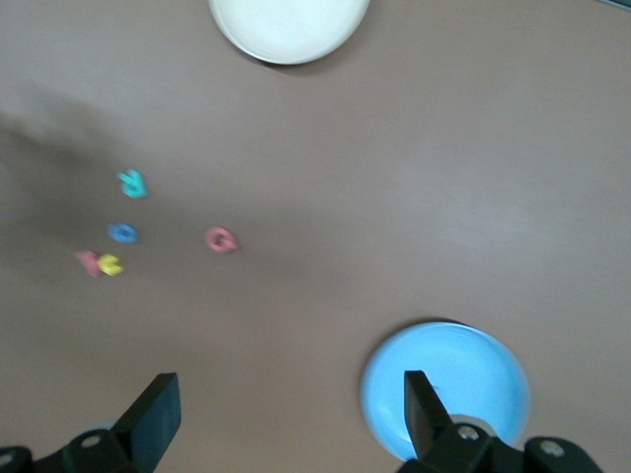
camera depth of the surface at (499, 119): 47 centimeters.
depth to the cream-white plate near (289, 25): 48 centimeters.
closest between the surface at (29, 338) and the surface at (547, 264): The surface at (547, 264).
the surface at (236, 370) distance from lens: 53 centimeters.
